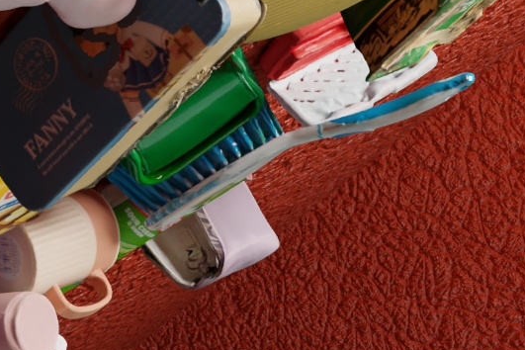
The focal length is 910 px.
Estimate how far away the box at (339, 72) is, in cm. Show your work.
Edges: (287, 111), (433, 52)
Real size across the line of sight: about 15.6 cm
Apparent size = sqrt((433 - 287)^2 + (111 - 52)^2) = 157 px
Distance from the camera = focal length * real size / apparent size = 910 * 15.6 / 157 = 90.4 cm
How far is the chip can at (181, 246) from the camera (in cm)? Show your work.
Edges: (119, 238), (276, 237)
Real size across the line of sight: about 15.4 cm
Apparent size = sqrt((276 - 119)^2 + (238 - 237)^2) = 157 px
Distance from the camera = focal length * real size / apparent size = 910 * 15.4 / 157 = 89.3 cm
